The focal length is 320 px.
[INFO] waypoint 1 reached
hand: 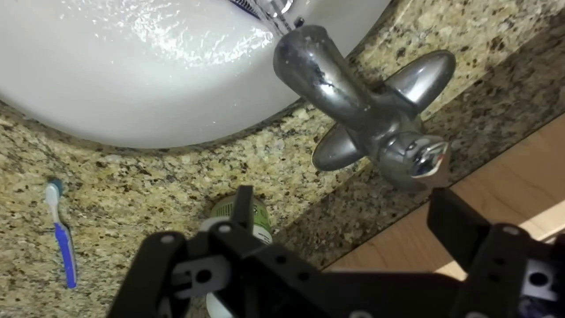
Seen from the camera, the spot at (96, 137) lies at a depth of 32 cm.
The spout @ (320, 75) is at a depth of 20 cm.
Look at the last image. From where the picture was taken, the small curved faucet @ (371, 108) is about 22 cm away.
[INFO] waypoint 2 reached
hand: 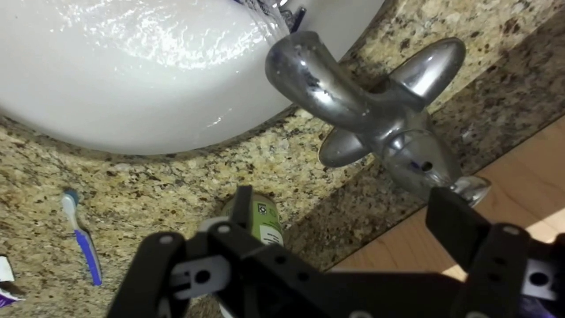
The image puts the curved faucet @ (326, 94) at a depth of 20 cm.
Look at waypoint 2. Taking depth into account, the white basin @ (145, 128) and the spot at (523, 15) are 36 cm apart.
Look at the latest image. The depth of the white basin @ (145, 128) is 35 cm.
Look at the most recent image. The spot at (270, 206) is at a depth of 35 cm.
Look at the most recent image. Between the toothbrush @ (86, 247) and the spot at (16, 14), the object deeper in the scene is the toothbrush @ (86, 247).
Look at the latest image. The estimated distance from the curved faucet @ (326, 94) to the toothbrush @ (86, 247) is 34 cm.
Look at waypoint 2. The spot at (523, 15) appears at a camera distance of 26 cm.
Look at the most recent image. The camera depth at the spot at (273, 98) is 33 cm.
